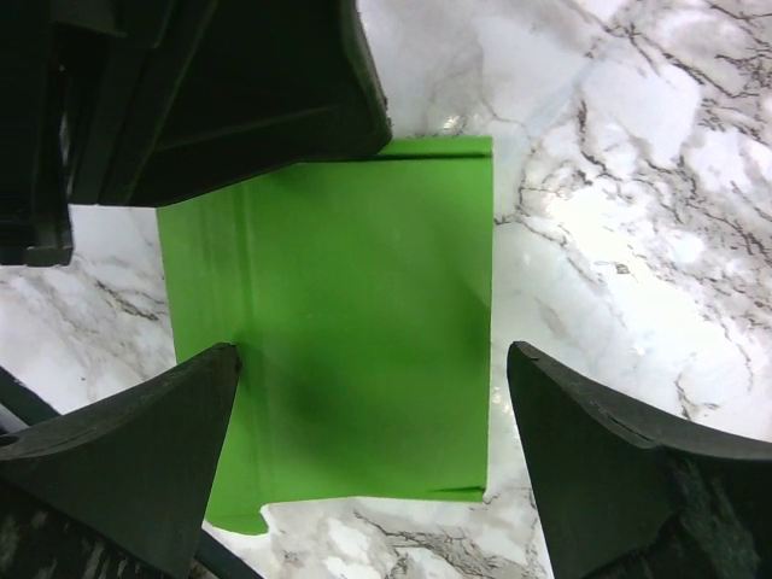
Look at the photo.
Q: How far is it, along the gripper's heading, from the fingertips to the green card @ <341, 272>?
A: In the pointing direction, the distance still to close between the jaws and the green card @ <341, 272> is 18 mm.
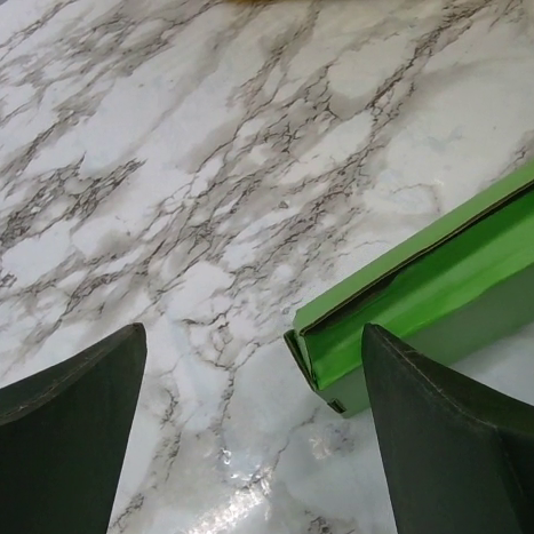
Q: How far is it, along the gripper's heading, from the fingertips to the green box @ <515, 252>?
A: In the pointing direction, the distance still to close between the jaws and the green box @ <515, 252> is 26 mm.
